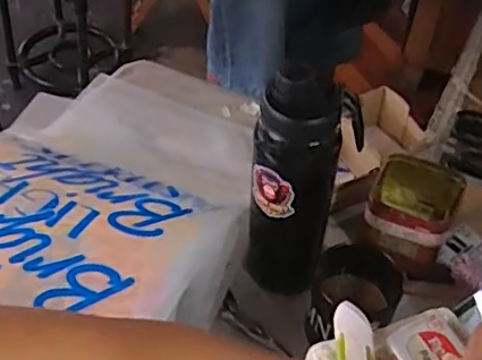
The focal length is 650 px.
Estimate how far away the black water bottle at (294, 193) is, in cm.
59.3
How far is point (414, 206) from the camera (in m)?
0.683
